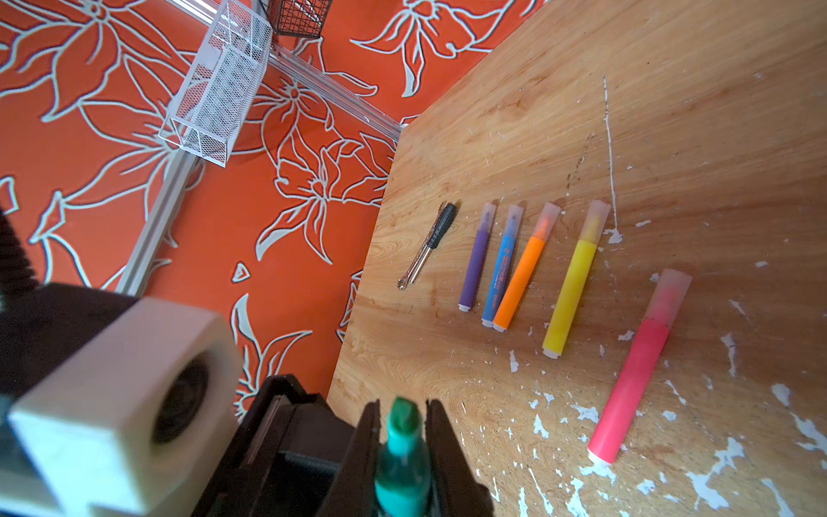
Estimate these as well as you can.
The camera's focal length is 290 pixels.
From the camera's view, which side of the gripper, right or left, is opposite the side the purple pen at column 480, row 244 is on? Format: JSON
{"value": "left"}
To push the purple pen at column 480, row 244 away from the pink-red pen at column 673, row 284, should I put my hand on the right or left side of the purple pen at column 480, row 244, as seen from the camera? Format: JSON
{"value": "right"}
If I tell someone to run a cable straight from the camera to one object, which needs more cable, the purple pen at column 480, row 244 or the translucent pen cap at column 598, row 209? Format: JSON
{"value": "the purple pen"}
